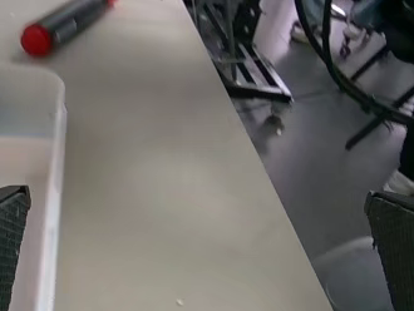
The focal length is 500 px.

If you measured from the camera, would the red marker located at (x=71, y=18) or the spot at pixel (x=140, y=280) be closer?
spot at pixel (x=140, y=280)

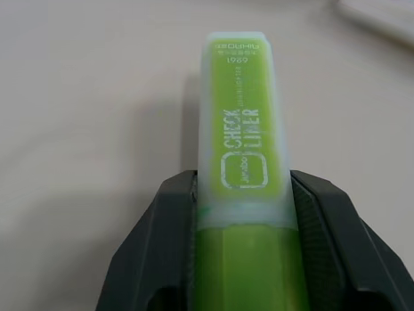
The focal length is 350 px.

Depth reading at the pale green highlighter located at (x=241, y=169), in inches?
3.6

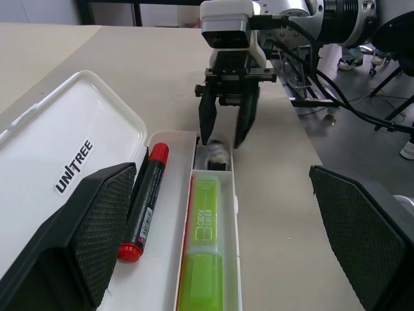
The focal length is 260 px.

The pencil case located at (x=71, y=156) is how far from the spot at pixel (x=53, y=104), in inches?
1.6

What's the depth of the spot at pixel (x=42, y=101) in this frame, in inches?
6.8

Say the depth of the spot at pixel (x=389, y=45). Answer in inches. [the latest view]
11.6

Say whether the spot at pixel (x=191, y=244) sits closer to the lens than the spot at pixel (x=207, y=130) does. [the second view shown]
Yes

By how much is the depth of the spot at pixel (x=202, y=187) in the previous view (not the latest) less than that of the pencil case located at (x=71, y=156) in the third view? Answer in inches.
3.6

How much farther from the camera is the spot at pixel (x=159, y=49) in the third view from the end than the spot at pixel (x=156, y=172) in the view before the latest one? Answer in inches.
9.3

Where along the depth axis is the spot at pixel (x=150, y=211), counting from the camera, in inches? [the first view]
8.0

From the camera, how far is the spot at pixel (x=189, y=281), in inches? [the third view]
6.5

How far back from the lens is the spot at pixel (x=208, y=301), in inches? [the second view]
2.9

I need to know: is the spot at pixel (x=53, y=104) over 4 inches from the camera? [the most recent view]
Yes

